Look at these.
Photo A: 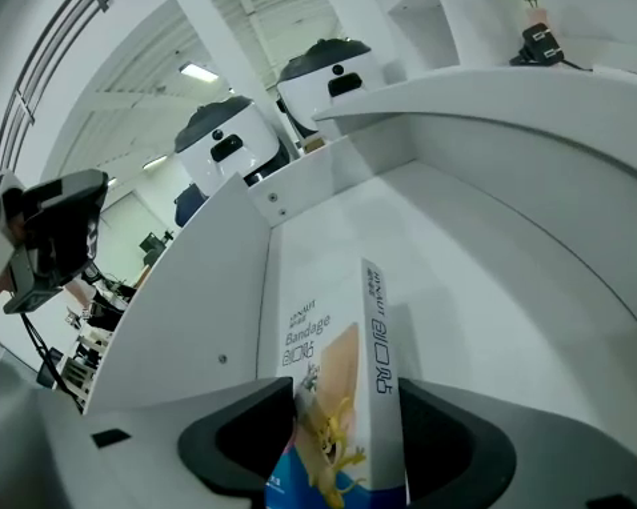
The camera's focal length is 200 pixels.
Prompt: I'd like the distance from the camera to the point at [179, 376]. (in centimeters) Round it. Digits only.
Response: 10

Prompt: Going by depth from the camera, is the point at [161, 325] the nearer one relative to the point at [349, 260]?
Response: yes

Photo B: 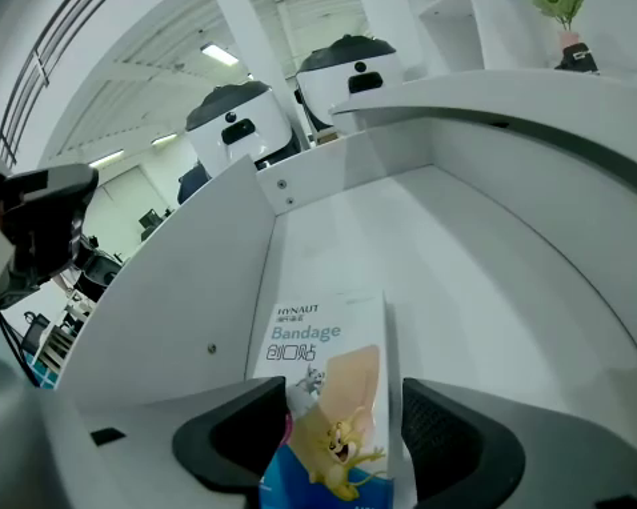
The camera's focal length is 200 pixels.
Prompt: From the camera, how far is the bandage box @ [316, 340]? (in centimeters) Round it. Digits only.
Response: 12

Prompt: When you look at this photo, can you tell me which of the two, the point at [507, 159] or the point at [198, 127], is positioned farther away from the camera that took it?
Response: point at [198, 127]

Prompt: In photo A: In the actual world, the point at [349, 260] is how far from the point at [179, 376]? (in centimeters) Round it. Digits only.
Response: 17

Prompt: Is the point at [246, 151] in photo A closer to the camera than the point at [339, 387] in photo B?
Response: no

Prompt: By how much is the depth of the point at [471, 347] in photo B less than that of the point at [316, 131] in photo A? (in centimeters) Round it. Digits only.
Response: 86

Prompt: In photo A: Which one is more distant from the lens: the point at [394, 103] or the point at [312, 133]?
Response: point at [312, 133]

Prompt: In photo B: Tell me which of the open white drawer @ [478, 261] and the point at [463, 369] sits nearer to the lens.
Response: point at [463, 369]

